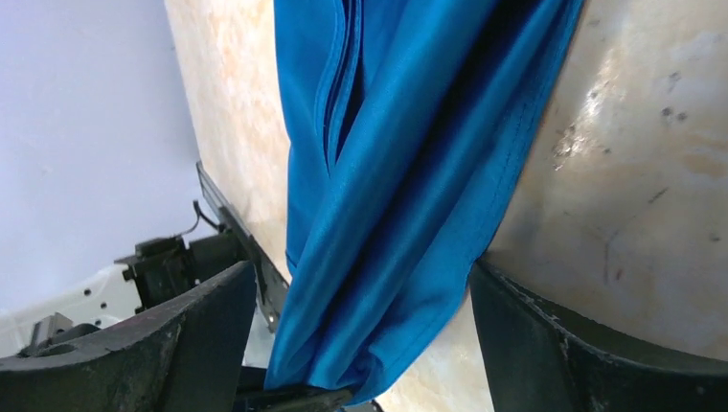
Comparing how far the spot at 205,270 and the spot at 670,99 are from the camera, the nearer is the spot at 670,99.
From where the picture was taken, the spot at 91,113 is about 70.5 centimeters away.
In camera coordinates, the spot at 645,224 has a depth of 9.5 centimeters.
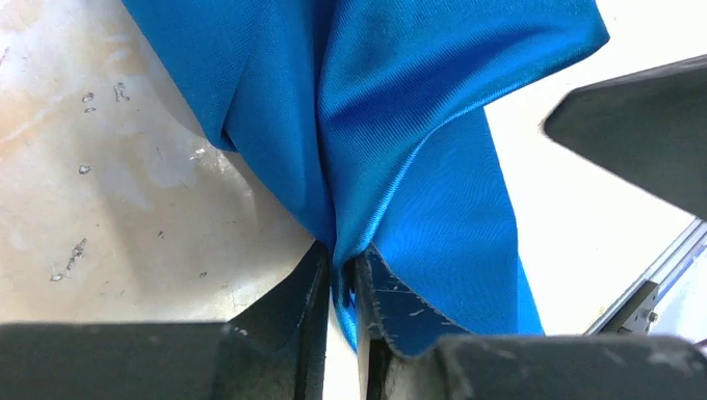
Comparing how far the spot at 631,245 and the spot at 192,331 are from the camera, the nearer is the spot at 192,331.
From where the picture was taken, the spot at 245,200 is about 12.9 centimeters away.
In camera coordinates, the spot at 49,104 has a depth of 9.1 centimeters.
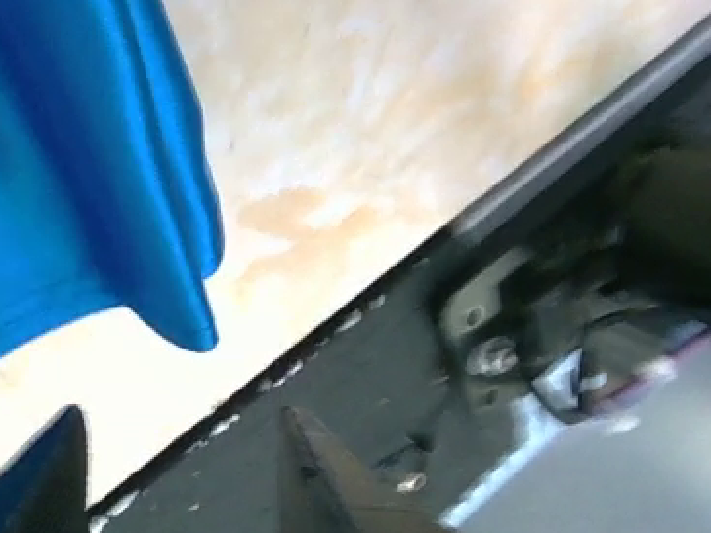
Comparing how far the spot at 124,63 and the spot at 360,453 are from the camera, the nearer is the spot at 124,63.
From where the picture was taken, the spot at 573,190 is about 31.3 centimeters away.
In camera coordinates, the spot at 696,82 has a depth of 34.2 centimeters.
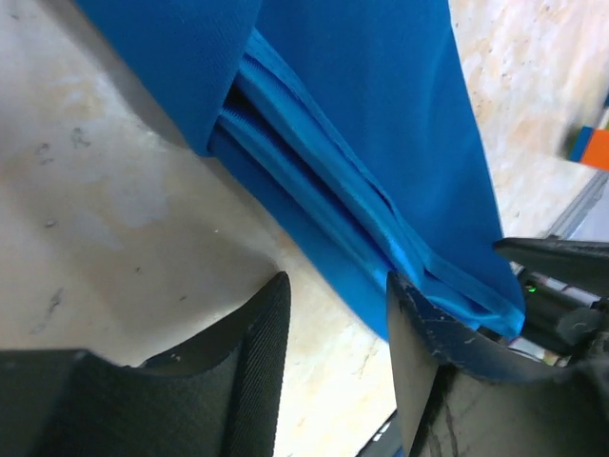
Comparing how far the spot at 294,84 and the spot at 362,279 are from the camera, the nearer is the spot at 294,84.
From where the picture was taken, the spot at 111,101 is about 9.1 centimeters away.
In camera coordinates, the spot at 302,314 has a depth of 17.2 centimeters.
